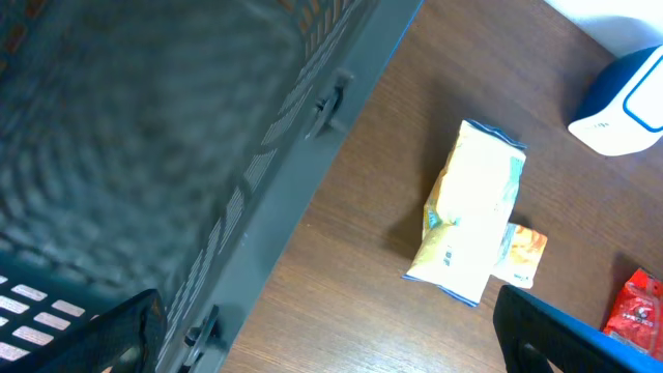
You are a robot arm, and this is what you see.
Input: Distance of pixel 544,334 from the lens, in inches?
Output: Close to 2.9 inches.
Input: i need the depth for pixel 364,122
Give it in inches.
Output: That's 16.6 inches.
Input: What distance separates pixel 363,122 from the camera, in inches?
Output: It's 16.6 inches away.
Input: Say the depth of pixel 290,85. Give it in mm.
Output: Pixel 290,85 sits about 384 millimeters away.
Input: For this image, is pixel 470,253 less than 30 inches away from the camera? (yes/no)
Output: Yes
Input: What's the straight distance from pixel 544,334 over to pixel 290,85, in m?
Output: 0.356 meters or so.
